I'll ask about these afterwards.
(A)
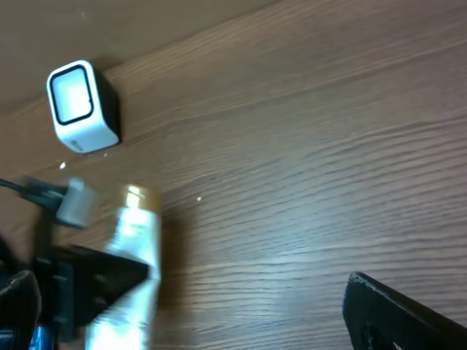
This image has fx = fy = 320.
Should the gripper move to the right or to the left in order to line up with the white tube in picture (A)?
left
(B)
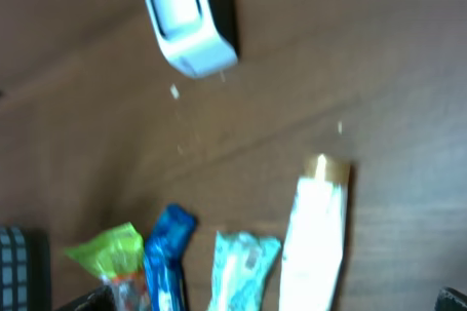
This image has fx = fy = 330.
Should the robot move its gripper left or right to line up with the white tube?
right
